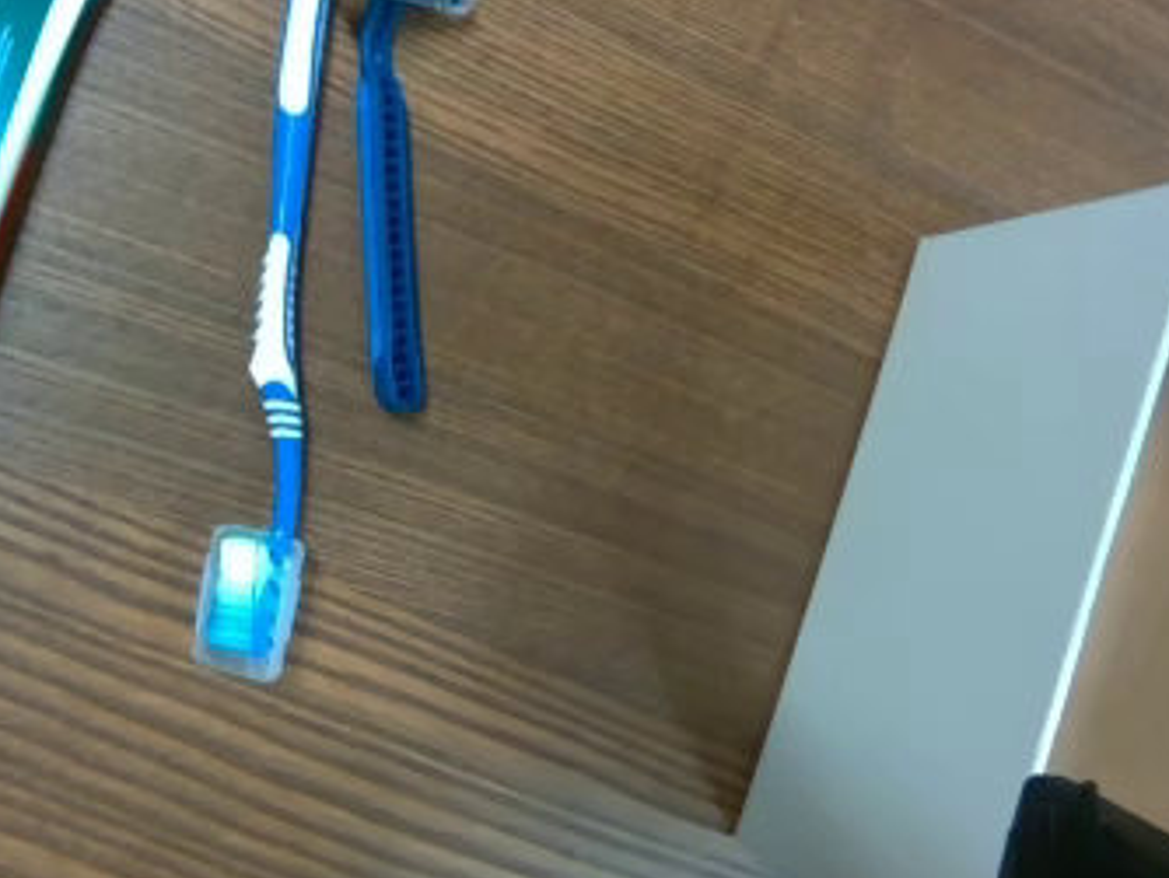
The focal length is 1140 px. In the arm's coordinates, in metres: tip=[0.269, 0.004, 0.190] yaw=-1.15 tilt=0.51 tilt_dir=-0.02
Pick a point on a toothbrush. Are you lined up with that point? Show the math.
Toothbrush: pixel (257, 564)
Going straight down, the gripper lands at: (280, 565)
Offset right in the image ≈ -0.005 m
Offset up in the image ≈ 0.000 m
Image right, in the arm's axes = (cos(yaw), sin(yaw)) = (cos(-1.15), sin(-1.15)) = (0.408, -0.913)
Image up, in the arm's axes = (-sin(yaw), cos(yaw)) = (0.913, 0.408)
Move = offset right × image right + offset up × image up = -0.005 × (0.408, -0.913) + 0.000 × (0.913, 0.408) = (-0.002, 0.005) m
Target = tip + move = (0.269, 0.004) + (-0.002, 0.005) = (0.267, 0.009) m
Distance to move = √((-0.002)² + 0.005²) = 0.005 m
Lined up (within 0.02 m)? 0.005 < 0.02, so yes
